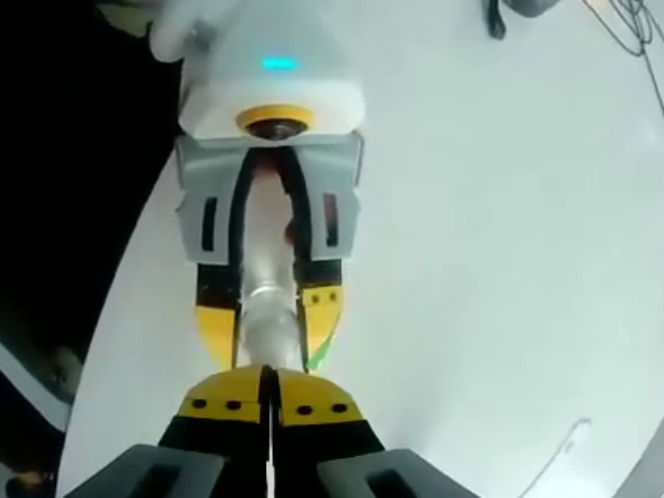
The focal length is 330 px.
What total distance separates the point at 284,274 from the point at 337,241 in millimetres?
82

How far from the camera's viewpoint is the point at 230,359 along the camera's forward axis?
0.163 metres

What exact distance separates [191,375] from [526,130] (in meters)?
0.358

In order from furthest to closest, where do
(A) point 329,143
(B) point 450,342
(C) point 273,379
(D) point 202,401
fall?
(B) point 450,342 → (A) point 329,143 → (C) point 273,379 → (D) point 202,401

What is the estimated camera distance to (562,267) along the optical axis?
0.286m

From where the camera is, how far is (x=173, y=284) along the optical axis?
0.217 meters

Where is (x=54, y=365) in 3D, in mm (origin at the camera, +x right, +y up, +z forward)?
(-286, -139, 247)

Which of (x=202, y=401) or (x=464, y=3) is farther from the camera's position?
(x=464, y=3)

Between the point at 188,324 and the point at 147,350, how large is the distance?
0.042 m

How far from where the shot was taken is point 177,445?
6.2 cm

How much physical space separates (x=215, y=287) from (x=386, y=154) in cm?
15.5

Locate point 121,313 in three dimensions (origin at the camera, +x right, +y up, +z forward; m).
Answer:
(-0.156, -0.054, 0.212)

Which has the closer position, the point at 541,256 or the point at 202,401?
the point at 202,401

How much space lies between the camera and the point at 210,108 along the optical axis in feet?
0.316

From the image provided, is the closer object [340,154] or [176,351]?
[340,154]

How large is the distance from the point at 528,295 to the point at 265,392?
0.278 metres

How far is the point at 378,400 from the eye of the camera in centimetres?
25.8

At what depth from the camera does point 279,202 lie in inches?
9.04

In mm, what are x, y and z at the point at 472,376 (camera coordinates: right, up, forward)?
(132, -119, 273)

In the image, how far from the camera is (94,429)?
0.215m

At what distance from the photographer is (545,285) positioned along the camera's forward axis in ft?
0.925

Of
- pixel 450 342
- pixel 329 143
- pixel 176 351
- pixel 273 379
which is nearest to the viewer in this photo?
pixel 273 379

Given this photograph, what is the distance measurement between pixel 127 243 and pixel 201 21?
17.7 cm
